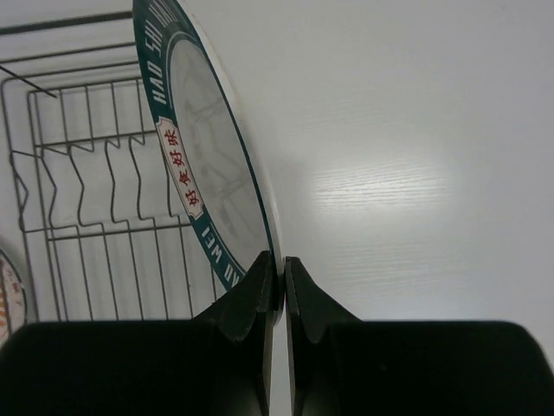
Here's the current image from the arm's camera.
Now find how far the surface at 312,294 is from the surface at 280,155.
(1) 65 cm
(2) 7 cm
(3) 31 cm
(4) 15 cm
3
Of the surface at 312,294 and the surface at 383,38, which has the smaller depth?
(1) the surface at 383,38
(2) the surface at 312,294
2
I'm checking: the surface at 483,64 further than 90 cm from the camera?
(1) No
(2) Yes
1
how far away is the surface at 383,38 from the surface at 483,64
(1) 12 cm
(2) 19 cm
1
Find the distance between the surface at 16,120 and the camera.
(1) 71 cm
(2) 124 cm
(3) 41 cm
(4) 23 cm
3
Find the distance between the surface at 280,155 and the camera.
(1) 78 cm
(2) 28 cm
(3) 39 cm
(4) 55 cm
3
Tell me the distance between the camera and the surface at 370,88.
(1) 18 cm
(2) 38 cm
2
